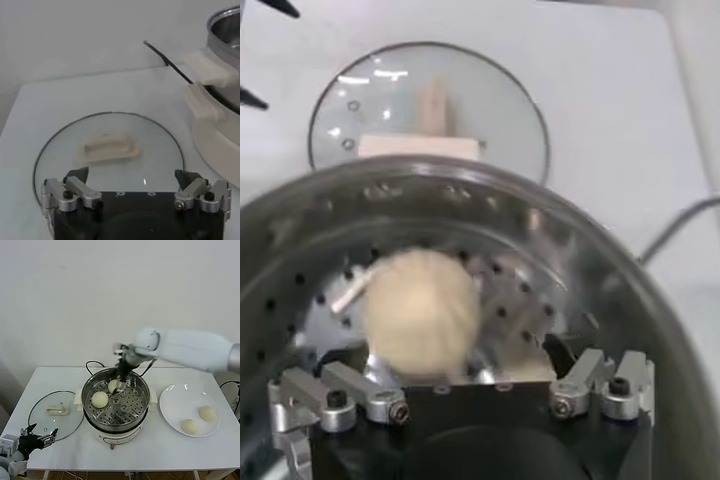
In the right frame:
the bun at [424, 312] breadth (metres): 0.07
the bun at [424, 312] observed depth (metres): 0.24
